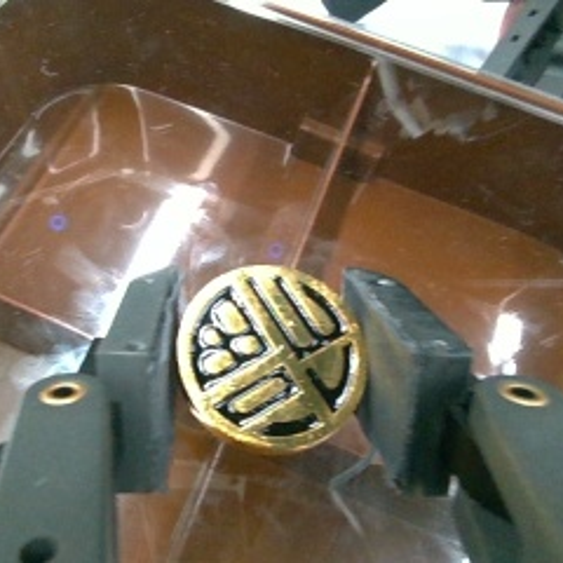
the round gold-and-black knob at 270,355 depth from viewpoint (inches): 3.5
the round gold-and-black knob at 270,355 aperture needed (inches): 1.3
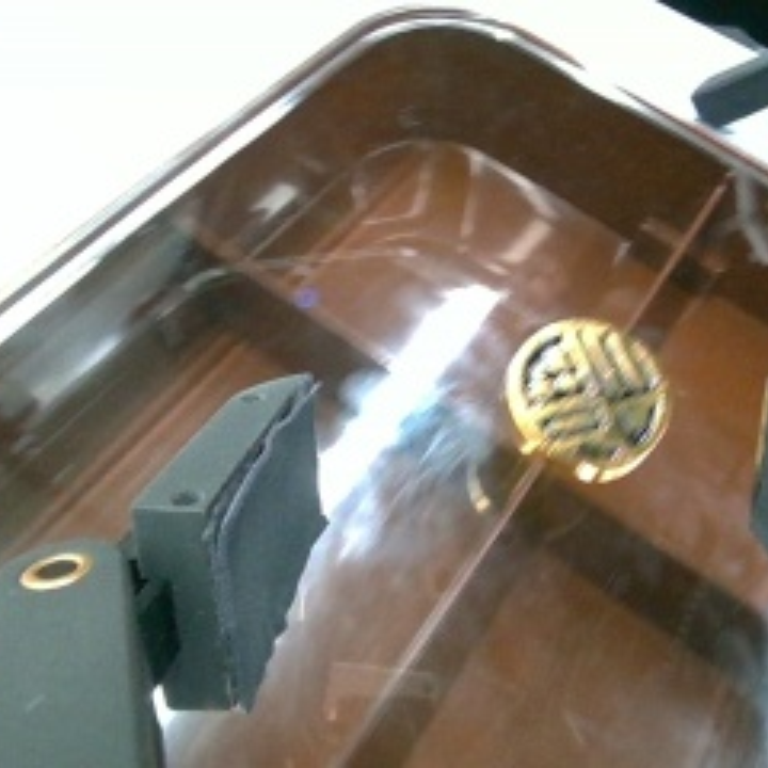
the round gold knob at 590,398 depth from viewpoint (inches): 5.4
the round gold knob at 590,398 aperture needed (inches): 1.3
